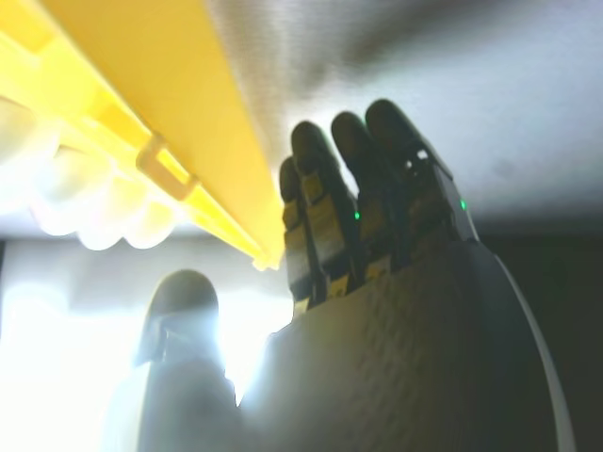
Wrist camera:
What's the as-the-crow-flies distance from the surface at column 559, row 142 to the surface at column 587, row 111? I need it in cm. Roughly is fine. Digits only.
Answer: 3
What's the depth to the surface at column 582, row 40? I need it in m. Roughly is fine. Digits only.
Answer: 0.13
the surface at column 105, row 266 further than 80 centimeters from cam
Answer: Nope.
